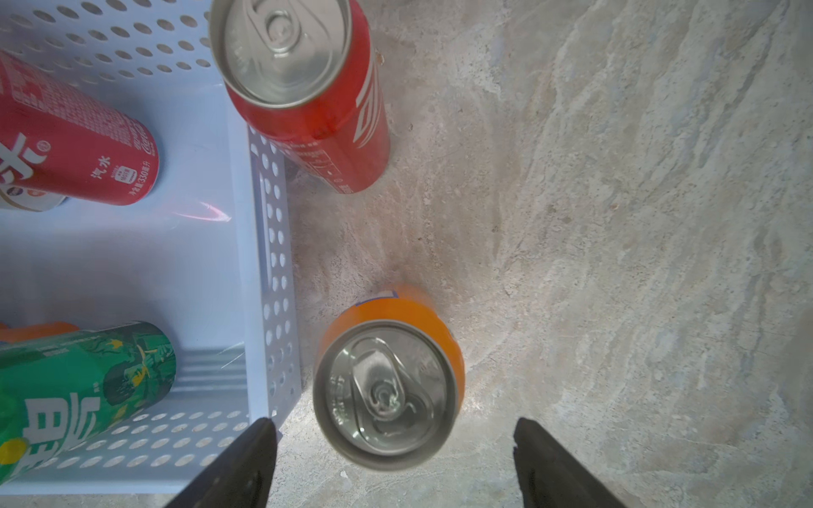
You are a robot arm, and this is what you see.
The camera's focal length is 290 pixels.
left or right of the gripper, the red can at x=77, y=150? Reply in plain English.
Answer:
My answer: left.
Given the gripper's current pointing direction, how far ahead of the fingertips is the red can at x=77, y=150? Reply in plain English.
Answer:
Roughly 0.117 m.
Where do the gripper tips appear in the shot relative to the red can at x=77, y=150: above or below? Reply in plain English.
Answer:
In the shot, the gripper tips are below the red can at x=77, y=150.
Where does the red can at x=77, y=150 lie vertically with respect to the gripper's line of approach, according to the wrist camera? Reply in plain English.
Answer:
Just 0.071 m up.
